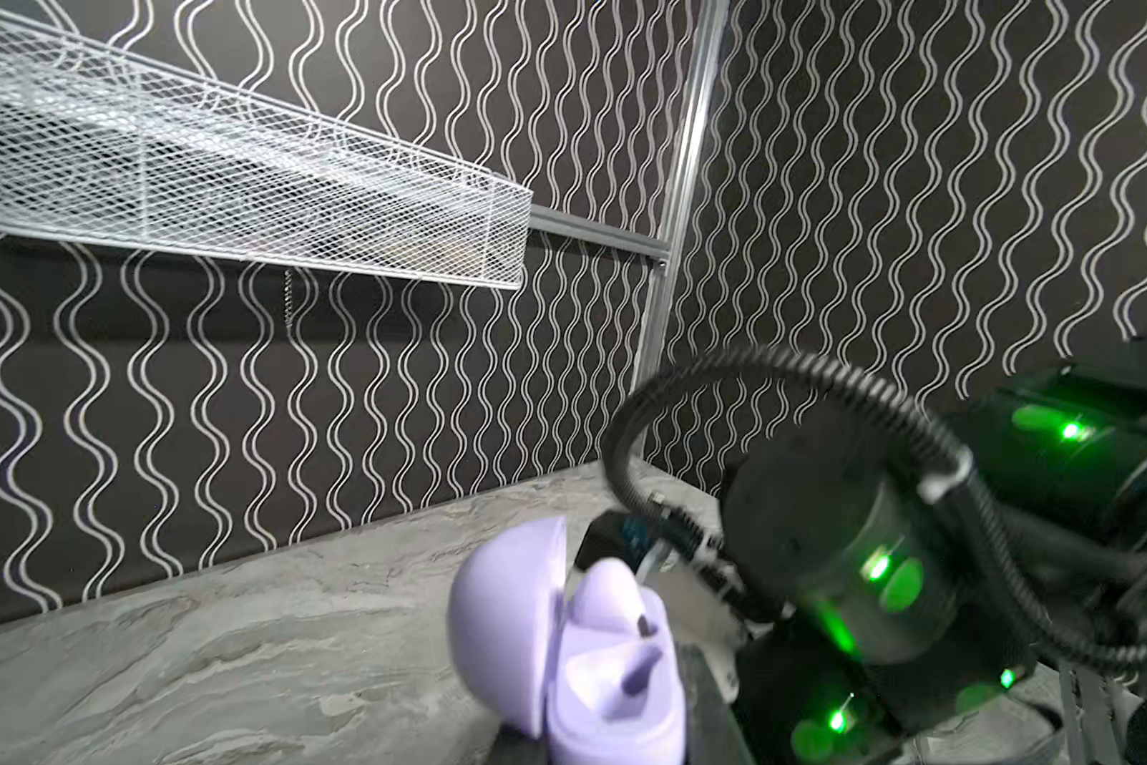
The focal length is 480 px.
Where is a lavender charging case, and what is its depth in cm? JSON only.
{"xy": [571, 669], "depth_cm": 7.3}
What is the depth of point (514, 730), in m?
0.07
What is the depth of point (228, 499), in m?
0.52
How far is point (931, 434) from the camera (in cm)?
12.8
